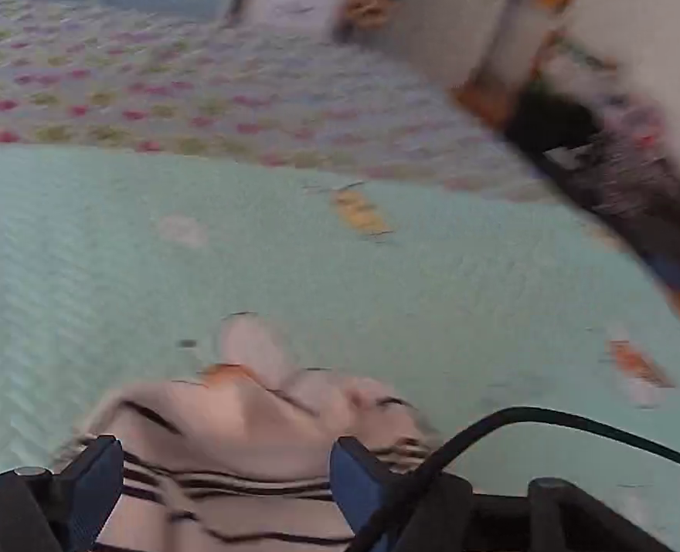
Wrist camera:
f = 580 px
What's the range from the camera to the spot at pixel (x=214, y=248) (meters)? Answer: 0.556m
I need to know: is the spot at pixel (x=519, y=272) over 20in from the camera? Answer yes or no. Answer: Yes
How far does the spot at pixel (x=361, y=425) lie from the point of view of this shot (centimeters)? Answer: 42.2cm
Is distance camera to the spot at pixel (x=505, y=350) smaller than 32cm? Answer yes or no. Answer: No
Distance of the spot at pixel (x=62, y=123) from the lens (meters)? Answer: 0.666m
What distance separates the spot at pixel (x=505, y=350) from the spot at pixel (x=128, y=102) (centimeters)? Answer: 61.3cm
